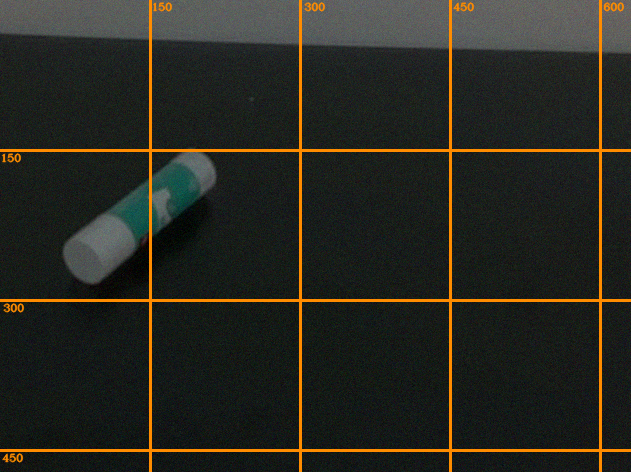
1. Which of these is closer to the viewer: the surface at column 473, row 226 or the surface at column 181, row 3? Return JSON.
{"answer": "surface at column 473, row 226"}
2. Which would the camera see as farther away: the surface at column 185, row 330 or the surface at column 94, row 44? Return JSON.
{"answer": "surface at column 94, row 44"}
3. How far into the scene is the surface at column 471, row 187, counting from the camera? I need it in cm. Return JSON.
{"answer_cm": 48.5}
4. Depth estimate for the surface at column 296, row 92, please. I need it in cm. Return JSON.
{"answer_cm": 53.2}
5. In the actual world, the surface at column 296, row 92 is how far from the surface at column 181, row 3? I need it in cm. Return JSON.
{"answer_cm": 7.8}
